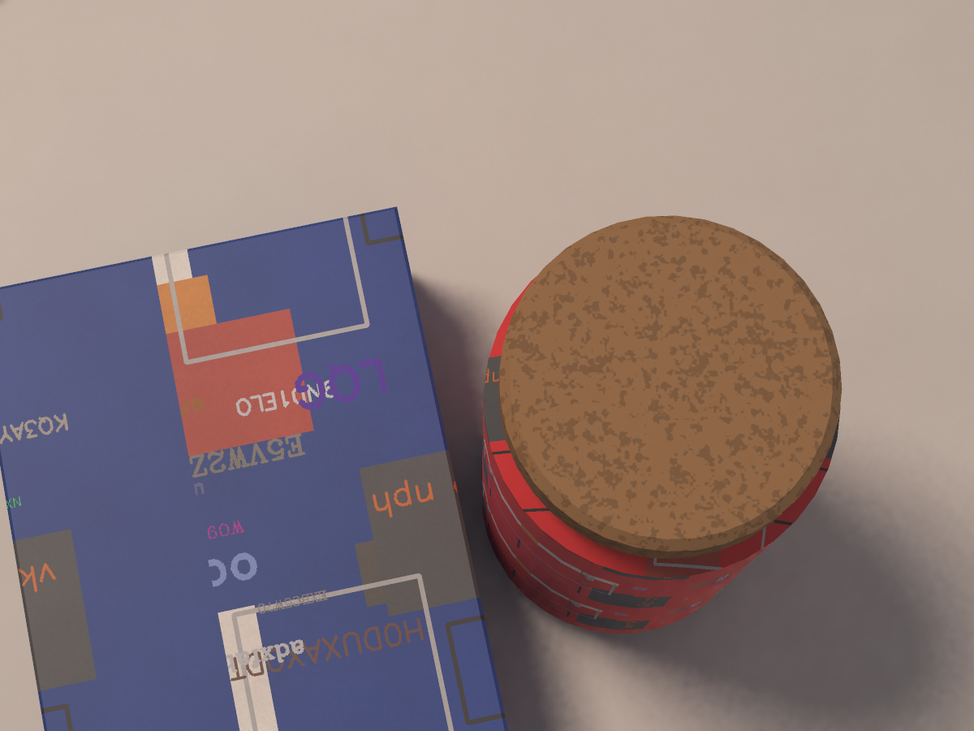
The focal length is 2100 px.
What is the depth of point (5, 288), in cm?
48.8
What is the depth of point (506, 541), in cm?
47.8
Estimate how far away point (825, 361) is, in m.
0.39
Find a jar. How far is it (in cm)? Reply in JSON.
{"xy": [653, 420], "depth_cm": 39.0}
